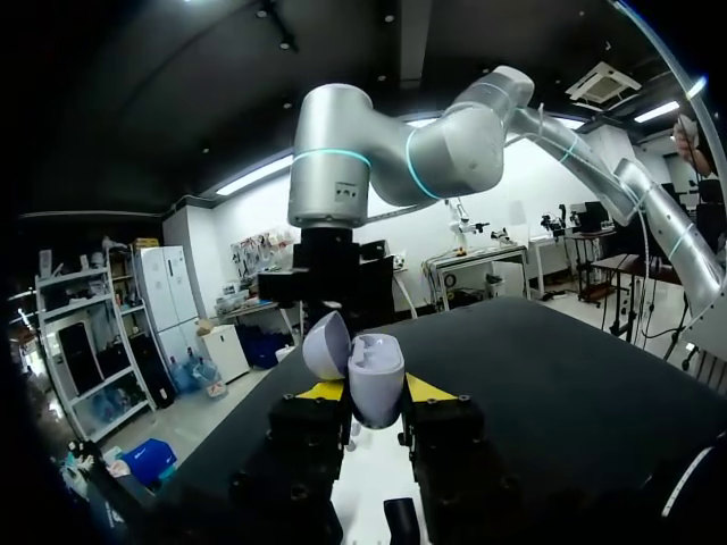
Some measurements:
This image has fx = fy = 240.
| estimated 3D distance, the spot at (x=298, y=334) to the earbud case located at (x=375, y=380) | 114 inches |
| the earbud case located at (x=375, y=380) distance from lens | 4 inches |
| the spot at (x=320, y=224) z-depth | 10 inches |
